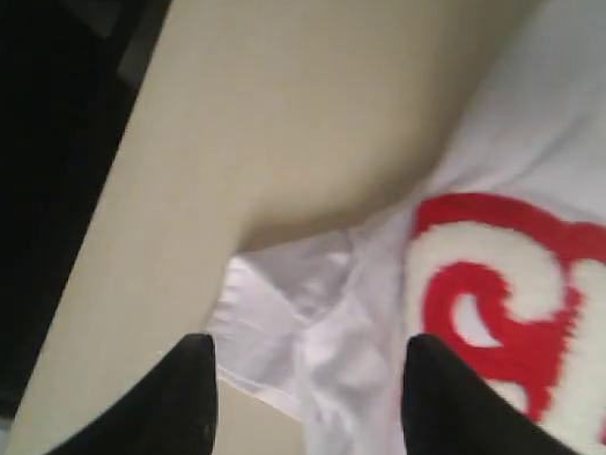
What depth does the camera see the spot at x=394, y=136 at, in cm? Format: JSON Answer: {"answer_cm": 28.0}
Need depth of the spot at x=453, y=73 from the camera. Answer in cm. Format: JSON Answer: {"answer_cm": 29.0}
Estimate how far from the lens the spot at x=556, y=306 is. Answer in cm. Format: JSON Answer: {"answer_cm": 24.5}
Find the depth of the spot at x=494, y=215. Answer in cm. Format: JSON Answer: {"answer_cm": 26.0}
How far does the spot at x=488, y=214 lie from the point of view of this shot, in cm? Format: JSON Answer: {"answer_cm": 26.1}
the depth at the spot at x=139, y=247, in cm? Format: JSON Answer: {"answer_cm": 26.6}
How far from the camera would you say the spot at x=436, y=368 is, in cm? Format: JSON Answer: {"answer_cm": 10.0}
